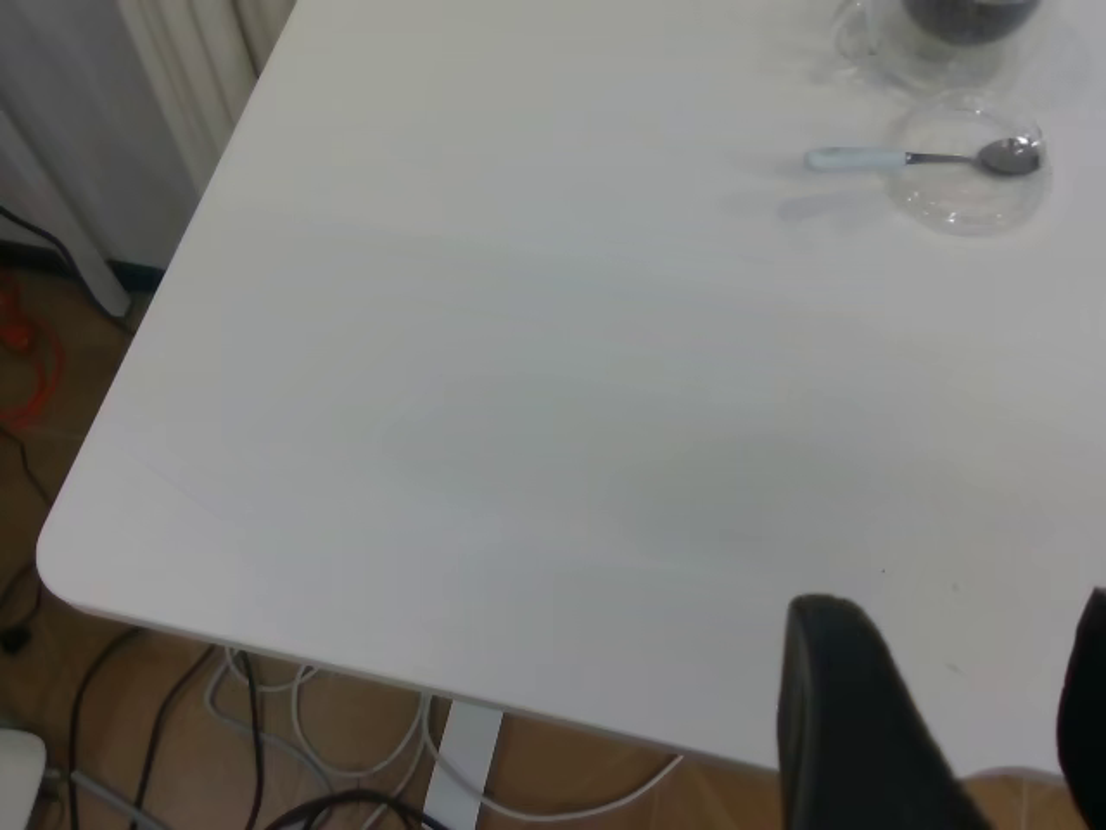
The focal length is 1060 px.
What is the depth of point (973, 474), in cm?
50.3
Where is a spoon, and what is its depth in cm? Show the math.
Pixel: (1008, 156)
Edge pixels: (806, 156), (1041, 156)
Size in pixels = 1041 - 806 = 235 px
Real size: about 12.6 cm
Depth = focal length * real size / size in pixels = 1060 * 12.6 / 235 = 56.8 cm
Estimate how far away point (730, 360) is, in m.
0.533
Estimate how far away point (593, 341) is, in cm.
54.0
